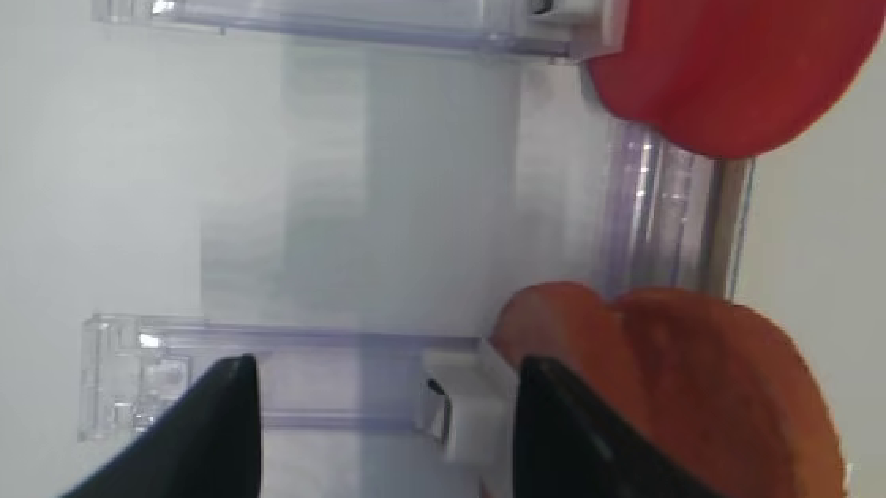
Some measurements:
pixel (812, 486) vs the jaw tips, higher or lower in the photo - Lower.
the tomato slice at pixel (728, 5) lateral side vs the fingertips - Right.
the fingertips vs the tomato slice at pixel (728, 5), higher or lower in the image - Lower.
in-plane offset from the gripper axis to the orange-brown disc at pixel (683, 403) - Right by 8 centimetres / down by 5 centimetres.
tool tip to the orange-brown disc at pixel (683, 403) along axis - 7 centimetres.
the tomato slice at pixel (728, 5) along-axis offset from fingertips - 9 centimetres.
